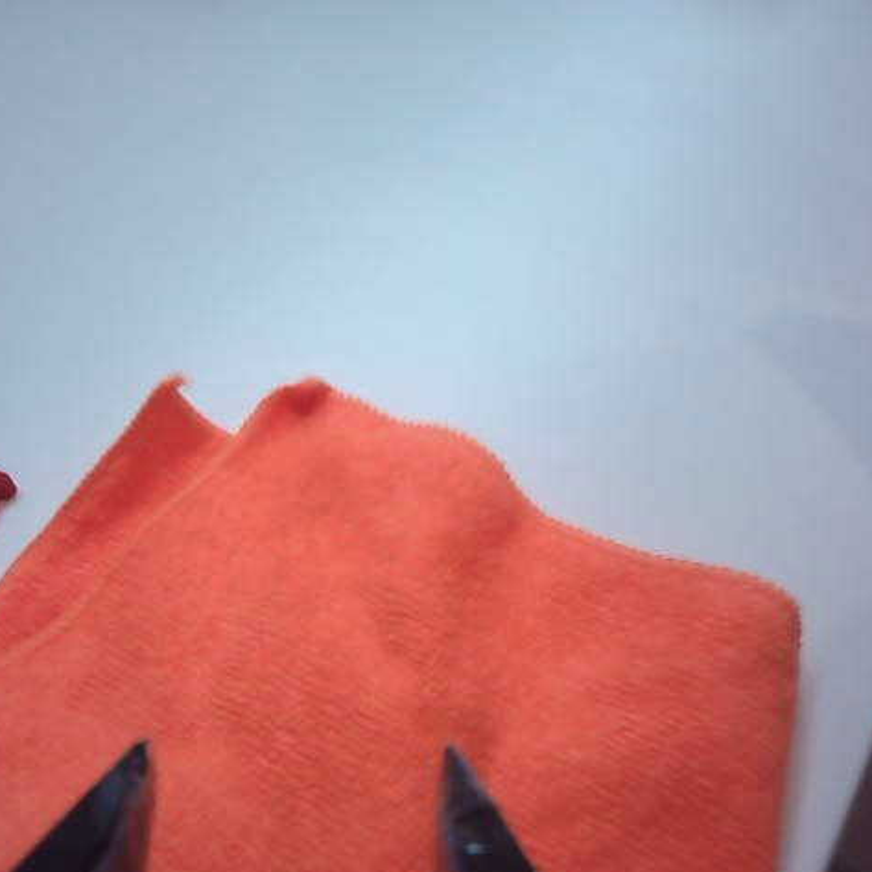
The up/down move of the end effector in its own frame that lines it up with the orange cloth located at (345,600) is 4.8 cm down.
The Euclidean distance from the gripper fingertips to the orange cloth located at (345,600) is 10.2 cm.
